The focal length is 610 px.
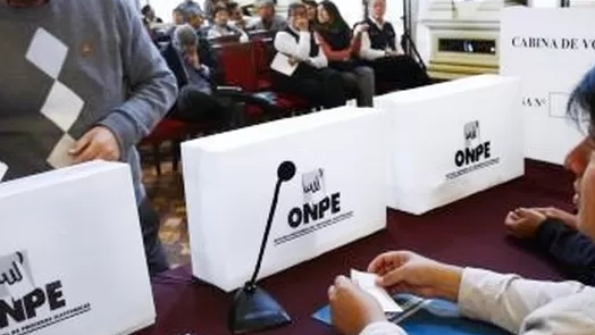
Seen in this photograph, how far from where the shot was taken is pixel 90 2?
4.06 ft

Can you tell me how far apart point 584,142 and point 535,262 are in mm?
507

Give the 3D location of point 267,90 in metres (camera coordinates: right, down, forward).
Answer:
(-0.24, -0.62, 4.90)

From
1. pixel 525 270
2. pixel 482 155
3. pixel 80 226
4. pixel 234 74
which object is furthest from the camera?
pixel 234 74

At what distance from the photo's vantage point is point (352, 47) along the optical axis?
5512 mm

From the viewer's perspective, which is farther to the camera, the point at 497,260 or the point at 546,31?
the point at 546,31

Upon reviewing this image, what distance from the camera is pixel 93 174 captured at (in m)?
0.87

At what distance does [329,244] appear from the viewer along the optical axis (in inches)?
46.1

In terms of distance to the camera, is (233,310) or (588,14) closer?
(233,310)

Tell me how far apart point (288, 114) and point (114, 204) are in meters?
3.77

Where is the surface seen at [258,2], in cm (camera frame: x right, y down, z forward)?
(-48, -203, 748)

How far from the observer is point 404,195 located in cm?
133

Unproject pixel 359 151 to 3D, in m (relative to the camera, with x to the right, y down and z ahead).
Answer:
(0.12, -0.03, 1.17)

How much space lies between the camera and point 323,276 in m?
1.08

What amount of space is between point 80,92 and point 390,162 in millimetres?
654

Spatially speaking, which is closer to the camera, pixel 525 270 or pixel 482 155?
pixel 525 270

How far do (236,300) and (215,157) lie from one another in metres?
0.23

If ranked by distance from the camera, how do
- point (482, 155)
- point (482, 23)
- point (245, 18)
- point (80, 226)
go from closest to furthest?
1. point (80, 226)
2. point (482, 155)
3. point (482, 23)
4. point (245, 18)

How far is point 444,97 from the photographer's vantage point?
4.27 ft

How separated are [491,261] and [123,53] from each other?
0.85m

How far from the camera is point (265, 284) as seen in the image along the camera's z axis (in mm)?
1073

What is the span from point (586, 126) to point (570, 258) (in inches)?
20.1

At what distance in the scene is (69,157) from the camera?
1.14 m
